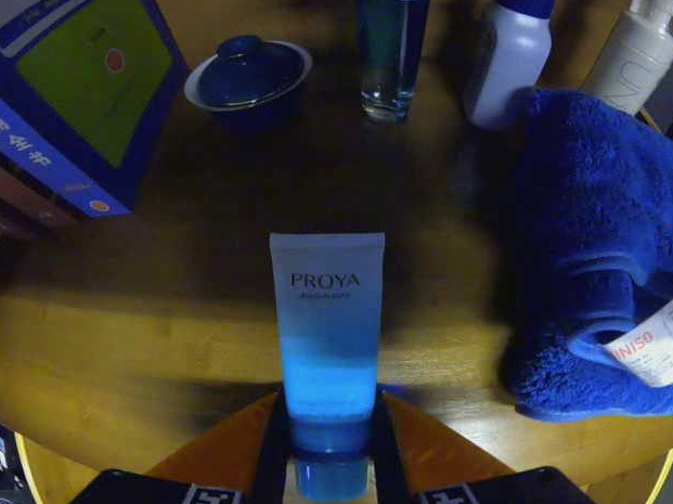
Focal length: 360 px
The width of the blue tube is 3.0 centimeters.
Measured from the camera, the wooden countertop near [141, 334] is 16.2 centimeters away.
